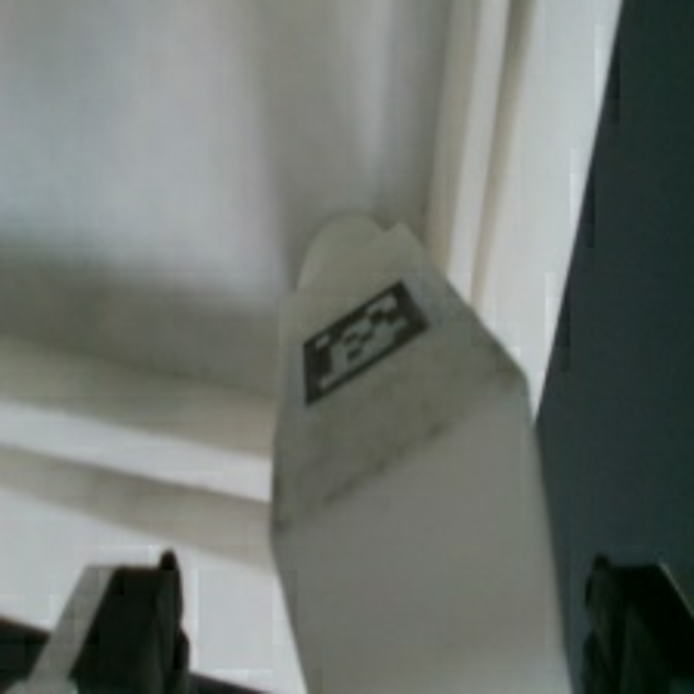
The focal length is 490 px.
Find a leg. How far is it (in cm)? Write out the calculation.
Position in the image: (398, 466)
Edge pixels: (273, 480), (533, 444)
Span in the image = sqrt((533 - 273)^2 + (480 - 444)^2) = 262 px
Physical span: about 3.1 cm
Distance from the camera = focal length * physical span / span in the image = 490 * 3.1 / 262 = 5.8 cm
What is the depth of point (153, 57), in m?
0.12
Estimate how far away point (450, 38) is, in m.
0.13
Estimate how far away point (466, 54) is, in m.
0.12
